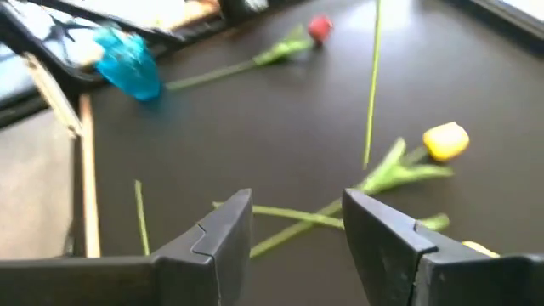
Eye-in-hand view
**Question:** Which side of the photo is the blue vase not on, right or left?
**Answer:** right

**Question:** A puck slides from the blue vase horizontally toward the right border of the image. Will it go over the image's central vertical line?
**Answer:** yes

